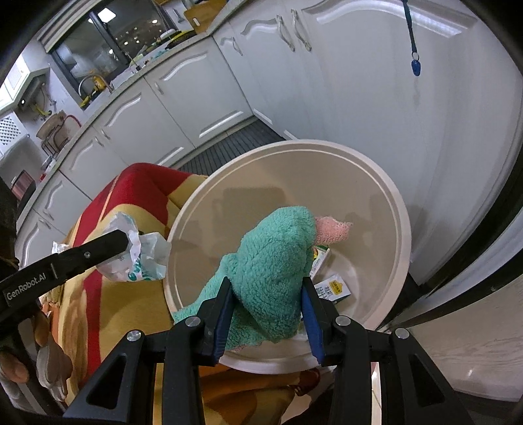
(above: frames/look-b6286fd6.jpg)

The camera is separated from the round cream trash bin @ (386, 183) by one hundred sixty-one millimetres.
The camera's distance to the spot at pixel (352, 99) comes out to two hundred ninety-five millimetres.
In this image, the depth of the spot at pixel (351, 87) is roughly two hundred seventy-one millimetres.
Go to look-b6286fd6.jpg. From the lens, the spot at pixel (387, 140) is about two hundred seventy-nine millimetres away.
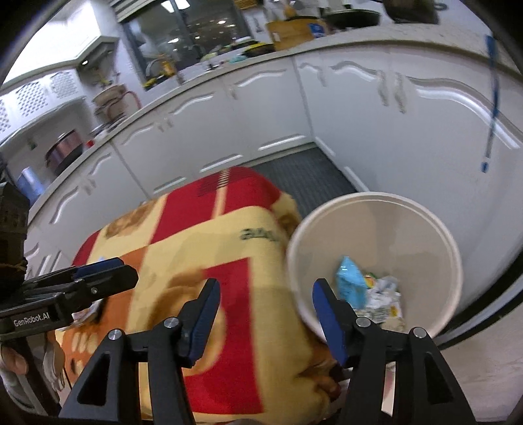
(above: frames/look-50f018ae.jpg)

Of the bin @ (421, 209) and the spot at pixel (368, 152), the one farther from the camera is the spot at pixel (368, 152).
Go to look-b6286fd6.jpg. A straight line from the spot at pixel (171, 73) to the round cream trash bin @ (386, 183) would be one thousand two hundred sixty-nine millimetres long.
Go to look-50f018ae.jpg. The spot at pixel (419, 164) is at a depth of three hundred sixty-six millimetres.
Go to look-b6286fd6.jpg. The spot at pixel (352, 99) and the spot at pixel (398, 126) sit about one hundred seventeen millimetres from each other.
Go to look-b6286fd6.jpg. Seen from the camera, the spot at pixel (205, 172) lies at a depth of one thousand one hundred thirty-two millimetres.
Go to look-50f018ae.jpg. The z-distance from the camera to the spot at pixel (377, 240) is three hundred sixty-six millimetres.
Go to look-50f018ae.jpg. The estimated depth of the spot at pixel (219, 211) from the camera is two hundred eighty-four millimetres.
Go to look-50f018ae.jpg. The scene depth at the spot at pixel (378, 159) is five hundred seventy-four millimetres.
